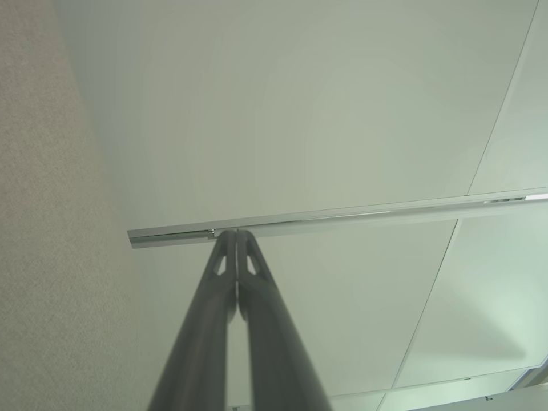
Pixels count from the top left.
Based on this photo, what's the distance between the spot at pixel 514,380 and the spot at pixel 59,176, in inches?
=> 84.9
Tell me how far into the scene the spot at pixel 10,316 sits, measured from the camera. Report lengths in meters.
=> 0.162
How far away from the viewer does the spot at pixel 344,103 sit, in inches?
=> 27.2
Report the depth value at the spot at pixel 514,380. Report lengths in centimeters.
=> 149.8
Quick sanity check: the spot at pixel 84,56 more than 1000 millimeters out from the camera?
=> Nope
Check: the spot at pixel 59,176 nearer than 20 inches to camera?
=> Yep
